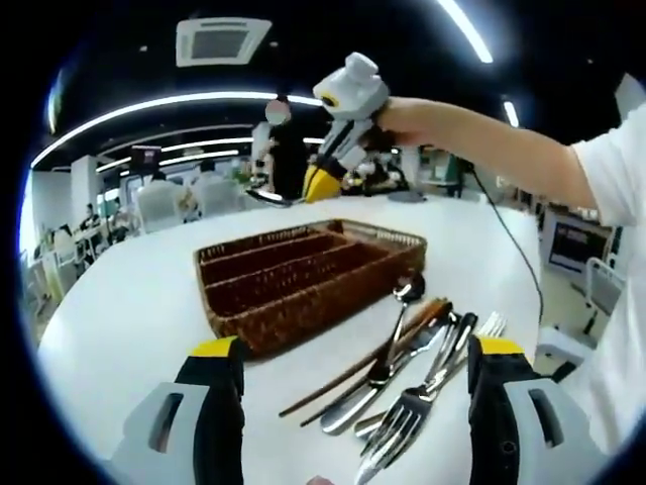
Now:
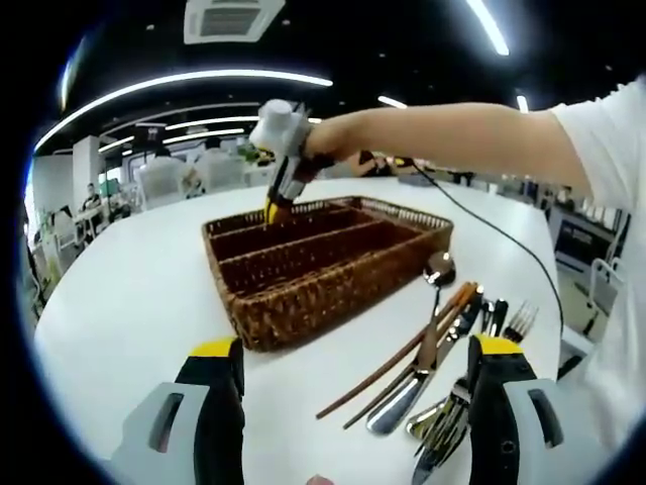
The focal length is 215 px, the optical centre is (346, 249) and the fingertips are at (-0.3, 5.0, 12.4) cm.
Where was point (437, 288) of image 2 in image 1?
[404, 304]
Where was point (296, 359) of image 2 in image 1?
[264, 369]
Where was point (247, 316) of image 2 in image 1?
[225, 332]
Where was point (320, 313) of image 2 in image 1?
[289, 330]
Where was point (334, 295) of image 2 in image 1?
[301, 314]
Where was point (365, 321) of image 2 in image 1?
[330, 337]
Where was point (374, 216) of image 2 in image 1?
[349, 239]
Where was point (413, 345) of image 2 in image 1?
[370, 358]
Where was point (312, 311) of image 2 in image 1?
[282, 328]
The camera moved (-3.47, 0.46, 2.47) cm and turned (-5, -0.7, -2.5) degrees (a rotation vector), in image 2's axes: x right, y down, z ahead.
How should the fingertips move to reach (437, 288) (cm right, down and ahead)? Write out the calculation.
Match in image 1: (404, 304)
Lens distortion: too large to triangulate
Depth by eye ≈ 23.8 cm
Right of the camera ≈ 10.8 cm
Down from the camera ≈ 4.6 cm
Offset = (right, down, depth) - fingertips = (10.8, 4.6, 23.8) - (-0.3, 5.0, 12.4) = (11.1, -0.4, 11.4) cm
If I closed now, would that point be between the fingertips? no
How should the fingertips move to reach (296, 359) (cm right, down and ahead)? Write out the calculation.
Match in image 1: (264, 369)
Lens distortion: too large to triangulate
Depth by eye ≈ 14.5 cm
Right of the camera ≈ -3.8 cm
Down from the camera ≈ 8.3 cm
Offset = (right, down, depth) - fingertips = (-3.8, 8.3, 14.5) - (-0.3, 5.0, 12.4) = (-3.5, 3.3, 2.1) cm
If I closed now, would that point be between the fingertips? no
